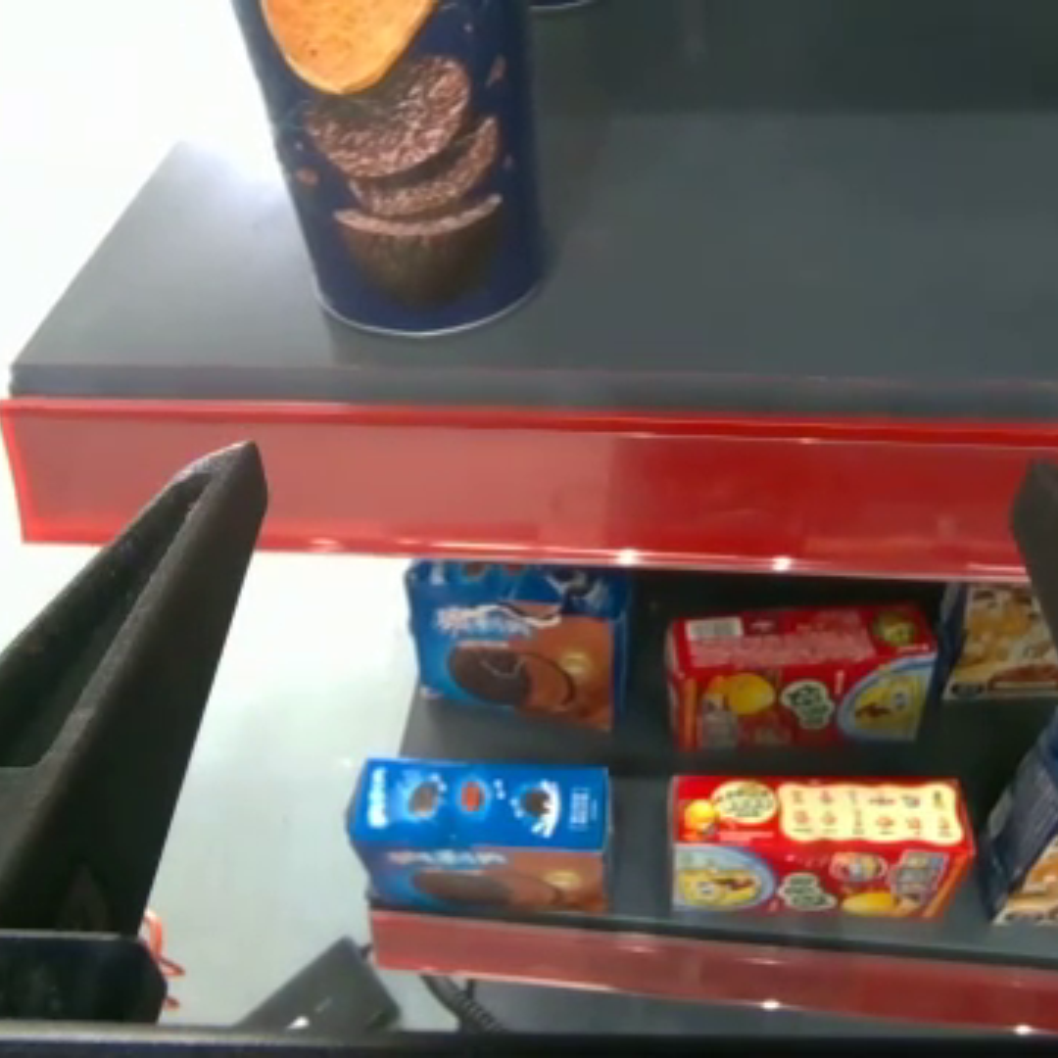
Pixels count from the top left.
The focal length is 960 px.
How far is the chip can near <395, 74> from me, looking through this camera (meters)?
0.204 meters.
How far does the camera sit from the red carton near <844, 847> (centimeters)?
47.7 centimeters.
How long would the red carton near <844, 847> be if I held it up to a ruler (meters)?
0.147 meters.
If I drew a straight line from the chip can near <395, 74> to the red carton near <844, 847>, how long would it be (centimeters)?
41.2 centimeters.
